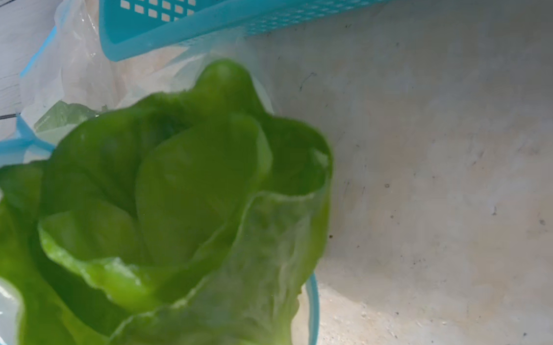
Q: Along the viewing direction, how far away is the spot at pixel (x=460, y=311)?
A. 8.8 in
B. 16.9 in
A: A.
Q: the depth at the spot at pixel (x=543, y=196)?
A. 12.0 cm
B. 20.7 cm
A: B.
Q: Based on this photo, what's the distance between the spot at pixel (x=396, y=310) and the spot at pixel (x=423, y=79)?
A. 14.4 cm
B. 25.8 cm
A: A.
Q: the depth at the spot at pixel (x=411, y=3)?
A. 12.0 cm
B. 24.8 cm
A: B.
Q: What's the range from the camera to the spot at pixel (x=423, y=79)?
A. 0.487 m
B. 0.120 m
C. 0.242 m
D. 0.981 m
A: C.
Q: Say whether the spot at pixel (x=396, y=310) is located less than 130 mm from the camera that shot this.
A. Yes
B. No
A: B.
